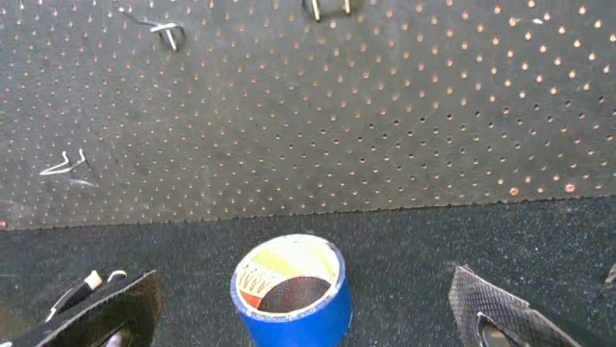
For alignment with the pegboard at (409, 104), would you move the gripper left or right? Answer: right
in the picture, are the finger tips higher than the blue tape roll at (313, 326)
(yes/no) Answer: yes
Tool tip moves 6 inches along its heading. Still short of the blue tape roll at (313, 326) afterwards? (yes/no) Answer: no
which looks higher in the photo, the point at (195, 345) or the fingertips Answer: the fingertips
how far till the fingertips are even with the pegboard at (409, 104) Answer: ~23.6 centimetres
